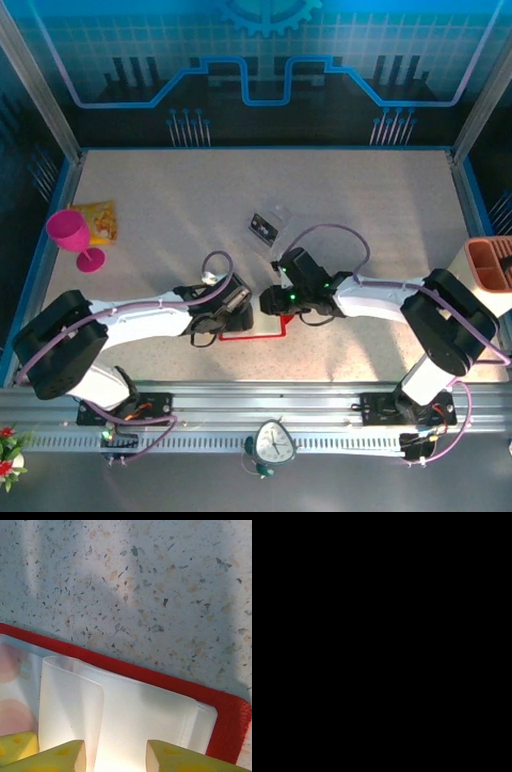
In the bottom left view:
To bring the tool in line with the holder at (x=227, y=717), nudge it right.
